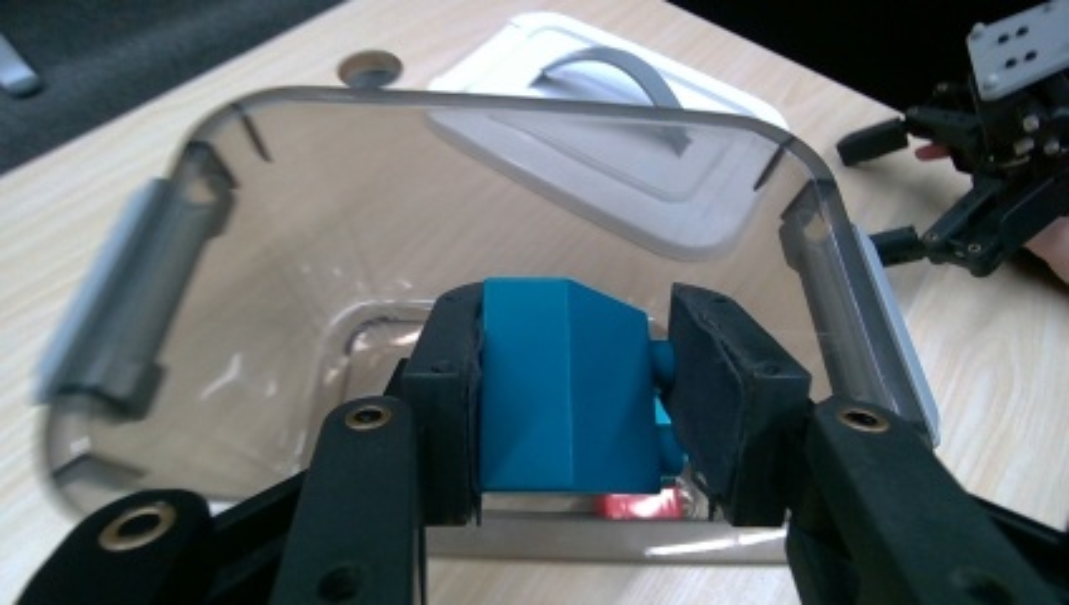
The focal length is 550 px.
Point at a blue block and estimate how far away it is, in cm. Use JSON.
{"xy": [566, 409], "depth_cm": 8.8}
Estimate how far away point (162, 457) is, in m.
0.167
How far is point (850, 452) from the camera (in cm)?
6.3
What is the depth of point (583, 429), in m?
0.088
